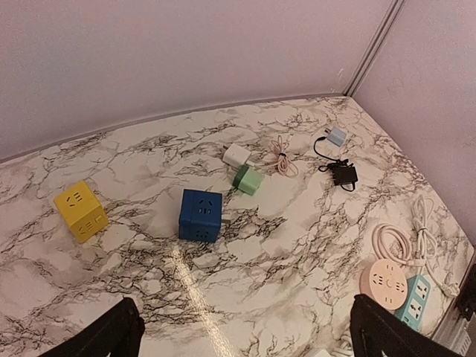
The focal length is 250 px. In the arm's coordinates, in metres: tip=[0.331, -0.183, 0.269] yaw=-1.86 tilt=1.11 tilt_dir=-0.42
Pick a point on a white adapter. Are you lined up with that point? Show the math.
White adapter: at (236, 155)
Spot straight below the gripper: (198, 338)
Error right in the picture ~ 0.046 m
Error up in the picture ~ 0.322 m
Picture right, in the arm's axes = (cos(yaw), sin(yaw)) = (cos(-1.86), sin(-1.86)) = (-0.285, -0.958)
Picture up, in the arm's axes = (-sin(yaw), cos(yaw)) = (0.958, -0.285)
Move = error right * picture right + error up * picture up = 0.046 * (-0.285, -0.958) + 0.322 * (0.958, -0.285) = (0.295, -0.136) m
Goal = tip + move = (0.331, -0.183) + (0.295, -0.136) = (0.626, -0.319) m
Length of the move = sqrt(0.295**2 + (-0.136)**2) = 0.325 m
Lined up (within 0.02 m)? 0.325 >= 0.02, so no
